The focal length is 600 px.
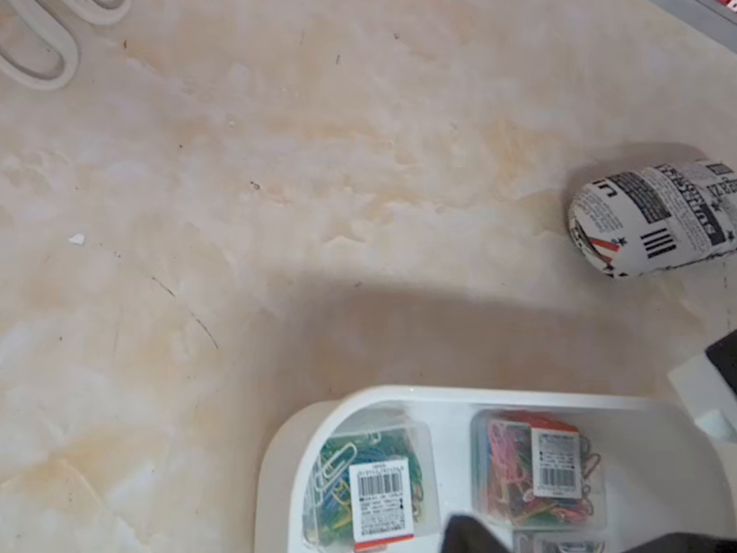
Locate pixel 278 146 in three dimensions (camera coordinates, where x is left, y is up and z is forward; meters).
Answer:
(0.051, 0.068, 0.333)

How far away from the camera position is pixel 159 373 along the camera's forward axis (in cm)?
28.2

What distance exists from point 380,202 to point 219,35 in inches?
5.08

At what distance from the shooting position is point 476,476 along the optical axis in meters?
0.37

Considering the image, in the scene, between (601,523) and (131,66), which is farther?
(601,523)

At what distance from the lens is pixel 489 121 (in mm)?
418

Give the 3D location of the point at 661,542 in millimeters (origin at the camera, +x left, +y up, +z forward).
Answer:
(-110, -98, 298)

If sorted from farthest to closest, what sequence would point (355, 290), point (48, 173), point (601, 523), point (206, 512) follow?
point (601, 523) → point (355, 290) → point (206, 512) → point (48, 173)

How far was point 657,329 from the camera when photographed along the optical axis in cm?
47.0

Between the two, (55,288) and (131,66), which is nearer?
(55,288)

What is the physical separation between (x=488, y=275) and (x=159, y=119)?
0.710 feet

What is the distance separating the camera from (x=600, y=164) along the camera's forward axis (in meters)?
0.47

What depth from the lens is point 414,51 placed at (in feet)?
1.29

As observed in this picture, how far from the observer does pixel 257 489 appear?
0.997 feet

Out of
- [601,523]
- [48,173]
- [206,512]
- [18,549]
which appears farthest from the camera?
[601,523]

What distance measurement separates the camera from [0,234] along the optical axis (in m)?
0.25

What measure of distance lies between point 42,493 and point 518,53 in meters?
0.38

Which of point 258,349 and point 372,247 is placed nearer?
point 258,349

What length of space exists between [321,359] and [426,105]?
0.17m

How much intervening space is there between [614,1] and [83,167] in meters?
0.41

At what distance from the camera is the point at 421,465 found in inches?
12.85

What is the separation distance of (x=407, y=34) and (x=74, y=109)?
0.22 meters

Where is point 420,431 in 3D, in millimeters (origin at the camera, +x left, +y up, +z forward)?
(-21, -71, 330)
